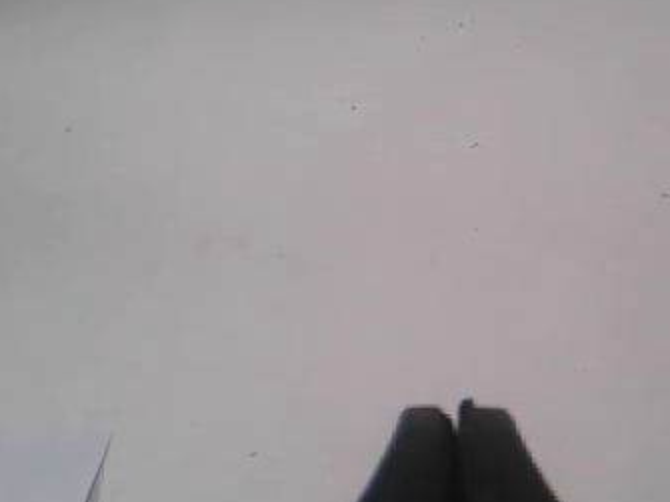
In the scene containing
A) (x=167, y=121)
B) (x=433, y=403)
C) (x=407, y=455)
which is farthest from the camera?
(x=167, y=121)

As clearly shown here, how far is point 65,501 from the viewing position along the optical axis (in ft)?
0.929

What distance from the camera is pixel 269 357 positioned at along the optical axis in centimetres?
31.0

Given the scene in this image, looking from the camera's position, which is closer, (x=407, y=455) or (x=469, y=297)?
(x=407, y=455)

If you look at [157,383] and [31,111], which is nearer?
[157,383]

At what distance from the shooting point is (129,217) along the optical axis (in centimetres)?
36.4

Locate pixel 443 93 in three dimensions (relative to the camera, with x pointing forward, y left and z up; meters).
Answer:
(0.401, -0.044, 0.065)

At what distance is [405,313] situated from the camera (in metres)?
0.317

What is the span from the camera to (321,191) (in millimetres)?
364

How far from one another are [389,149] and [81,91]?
0.136 meters

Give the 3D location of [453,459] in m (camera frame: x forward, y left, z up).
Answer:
(0.101, -0.012, -0.021)

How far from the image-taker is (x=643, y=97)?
38.7cm

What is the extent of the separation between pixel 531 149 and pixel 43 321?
0.183 metres

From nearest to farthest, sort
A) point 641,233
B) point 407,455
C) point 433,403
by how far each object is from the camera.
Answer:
point 407,455 → point 433,403 → point 641,233

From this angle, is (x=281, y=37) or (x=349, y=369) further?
(x=281, y=37)

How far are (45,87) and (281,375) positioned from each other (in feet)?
0.635

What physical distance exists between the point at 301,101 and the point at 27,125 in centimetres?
10.9

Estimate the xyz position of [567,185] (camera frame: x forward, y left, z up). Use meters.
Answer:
(0.353, -0.085, 0.024)

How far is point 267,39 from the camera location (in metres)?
0.440

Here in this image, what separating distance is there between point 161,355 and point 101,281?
4.2cm

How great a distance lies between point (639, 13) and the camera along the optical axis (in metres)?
0.430

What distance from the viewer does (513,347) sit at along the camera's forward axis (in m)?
0.302

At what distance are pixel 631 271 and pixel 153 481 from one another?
0.533ft
